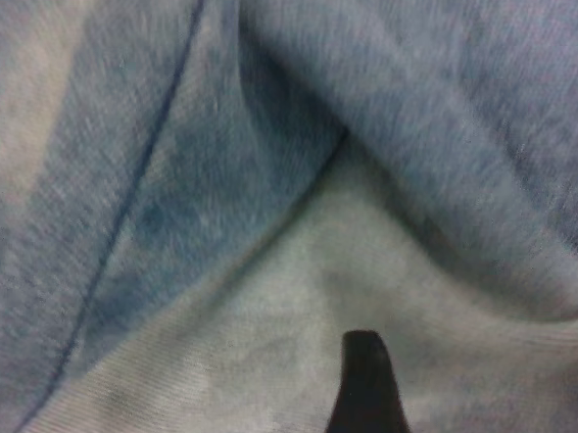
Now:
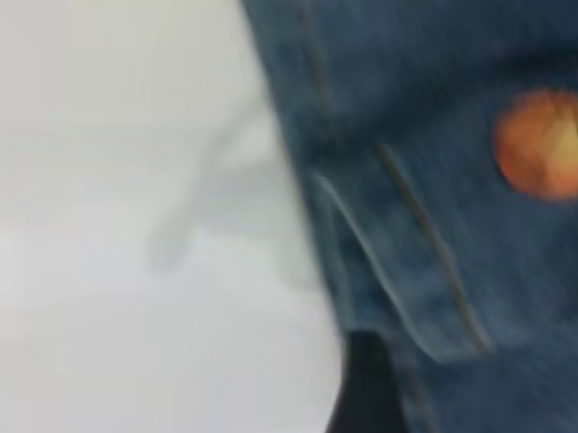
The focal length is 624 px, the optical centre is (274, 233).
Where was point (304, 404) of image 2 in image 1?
out of view
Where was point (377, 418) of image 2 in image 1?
on the gripper
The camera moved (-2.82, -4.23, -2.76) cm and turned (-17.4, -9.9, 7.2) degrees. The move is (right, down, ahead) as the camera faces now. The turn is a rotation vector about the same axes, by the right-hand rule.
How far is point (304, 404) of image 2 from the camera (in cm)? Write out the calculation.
Same point in image 1: out of view, so can't triangulate
Depth by eye ≈ 28.5 cm
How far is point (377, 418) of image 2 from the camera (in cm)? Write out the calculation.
Same point in image 1: it moves with the camera, so can't triangulate
Depth by eye ≈ 9.3 cm
